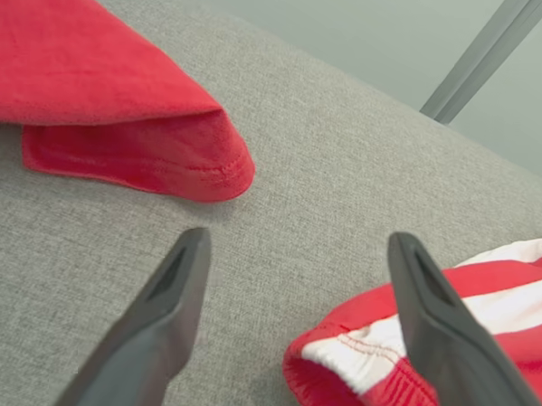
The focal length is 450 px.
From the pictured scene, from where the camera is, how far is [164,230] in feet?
0.580

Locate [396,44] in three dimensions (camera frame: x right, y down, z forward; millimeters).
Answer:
(184, -230, 650)

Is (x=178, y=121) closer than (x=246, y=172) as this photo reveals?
Yes

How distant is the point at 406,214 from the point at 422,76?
48.9cm

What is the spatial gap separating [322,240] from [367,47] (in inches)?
20.66

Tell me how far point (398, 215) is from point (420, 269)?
16.7 cm

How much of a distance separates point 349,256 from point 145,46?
0.127 meters

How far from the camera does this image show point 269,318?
170 millimetres

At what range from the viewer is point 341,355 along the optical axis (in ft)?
0.461

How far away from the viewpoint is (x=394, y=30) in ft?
2.091

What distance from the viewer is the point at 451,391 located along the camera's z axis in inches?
2.76

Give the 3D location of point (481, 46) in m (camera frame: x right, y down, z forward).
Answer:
(0.305, -0.226, 0.639)

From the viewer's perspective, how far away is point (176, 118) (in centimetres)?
15.9

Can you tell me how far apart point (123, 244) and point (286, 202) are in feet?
0.272

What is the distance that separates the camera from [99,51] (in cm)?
15.1

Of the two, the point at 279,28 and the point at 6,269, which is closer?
the point at 6,269

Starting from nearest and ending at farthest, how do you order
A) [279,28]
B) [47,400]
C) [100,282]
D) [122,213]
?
1. [47,400]
2. [100,282]
3. [122,213]
4. [279,28]

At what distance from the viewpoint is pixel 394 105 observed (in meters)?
0.385

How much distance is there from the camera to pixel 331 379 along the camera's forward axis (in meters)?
0.149

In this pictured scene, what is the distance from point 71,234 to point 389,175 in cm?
18.9

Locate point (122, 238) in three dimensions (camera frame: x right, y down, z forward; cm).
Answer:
(-5.6, 1.4, 16.7)

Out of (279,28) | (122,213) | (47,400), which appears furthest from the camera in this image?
(279,28)

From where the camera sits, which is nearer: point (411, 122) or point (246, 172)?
point (246, 172)
